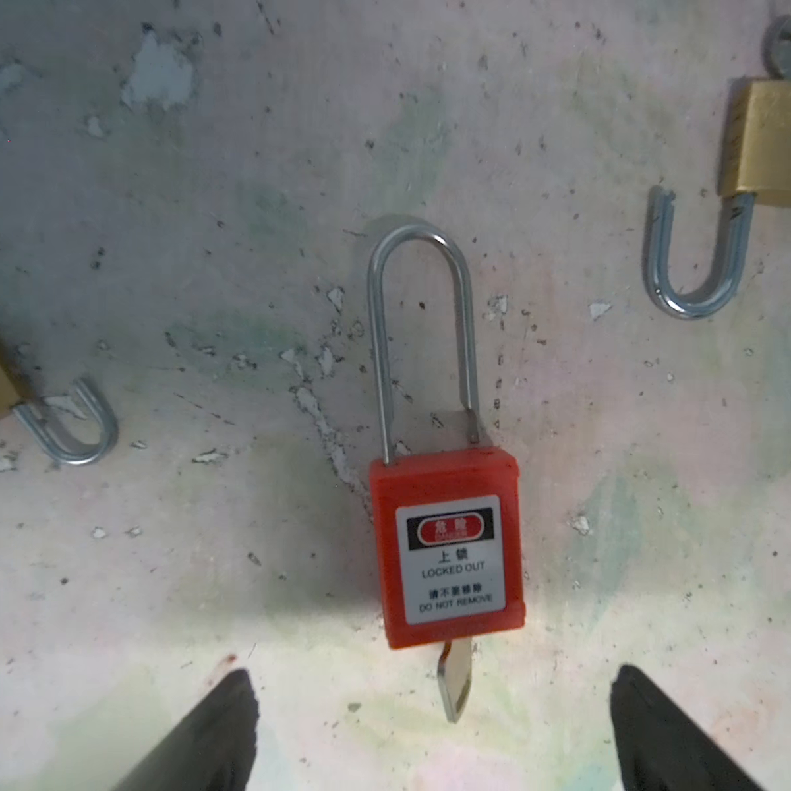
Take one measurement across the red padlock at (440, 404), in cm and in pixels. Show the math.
Physical size ≈ 14.2 cm
Edges: (432, 225), (455, 719)
Size in the image = √((455 - 432)² + (719 - 225)²) = 495 px
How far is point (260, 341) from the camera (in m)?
0.121
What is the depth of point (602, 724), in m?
0.155
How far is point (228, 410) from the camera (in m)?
0.123
